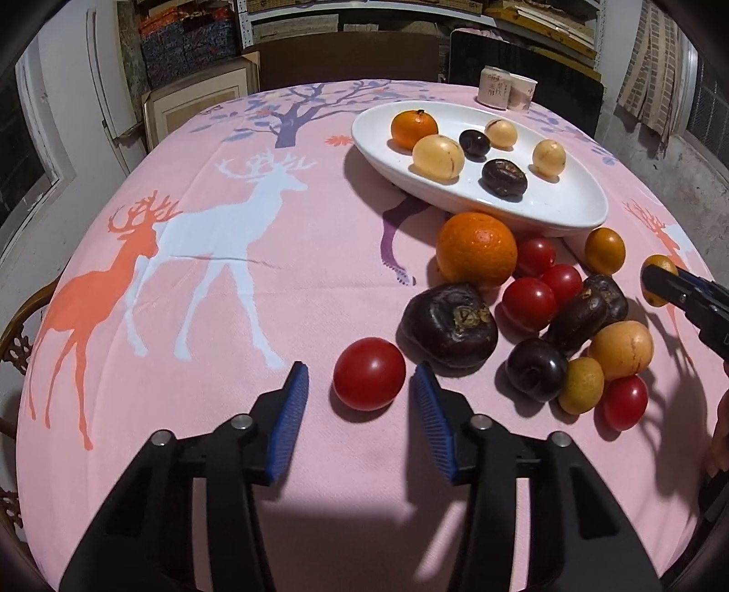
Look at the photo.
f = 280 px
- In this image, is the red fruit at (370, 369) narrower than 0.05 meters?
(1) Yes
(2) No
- (1) Yes
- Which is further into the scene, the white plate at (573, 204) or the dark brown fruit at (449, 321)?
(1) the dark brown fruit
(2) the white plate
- (2) the white plate
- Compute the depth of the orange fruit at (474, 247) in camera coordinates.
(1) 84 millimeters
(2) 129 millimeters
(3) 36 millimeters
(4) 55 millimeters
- (2) 129 millimeters
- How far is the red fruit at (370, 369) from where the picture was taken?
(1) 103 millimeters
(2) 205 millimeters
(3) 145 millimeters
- (1) 103 millimeters
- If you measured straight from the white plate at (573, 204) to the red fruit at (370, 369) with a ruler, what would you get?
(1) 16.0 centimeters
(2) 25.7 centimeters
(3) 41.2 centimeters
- (2) 25.7 centimeters
